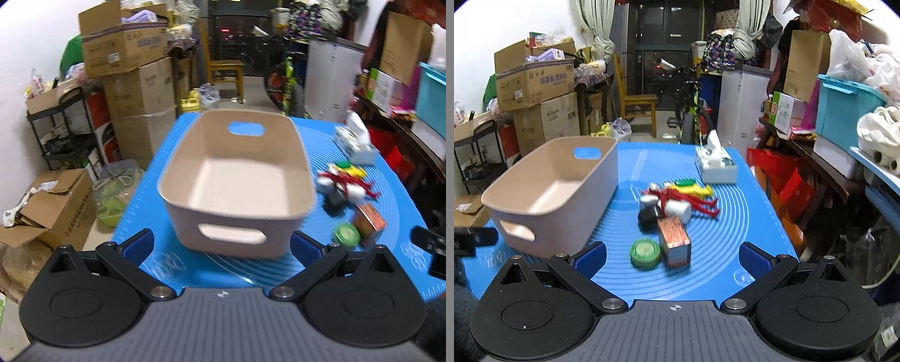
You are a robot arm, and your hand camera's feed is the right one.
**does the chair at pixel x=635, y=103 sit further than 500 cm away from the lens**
nope

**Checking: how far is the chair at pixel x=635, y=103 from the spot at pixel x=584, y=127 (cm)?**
Somewhere around 79 cm.

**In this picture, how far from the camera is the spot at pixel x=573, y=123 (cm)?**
About 122 cm from the camera.

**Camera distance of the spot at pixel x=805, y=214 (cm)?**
77 cm, roughly.

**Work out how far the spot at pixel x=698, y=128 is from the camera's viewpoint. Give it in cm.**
About 121 cm from the camera.

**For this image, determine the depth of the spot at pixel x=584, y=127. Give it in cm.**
That's 139 cm.

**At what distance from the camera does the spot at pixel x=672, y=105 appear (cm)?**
324 cm, roughly.

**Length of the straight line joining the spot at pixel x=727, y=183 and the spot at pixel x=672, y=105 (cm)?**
Somewhere around 308 cm.

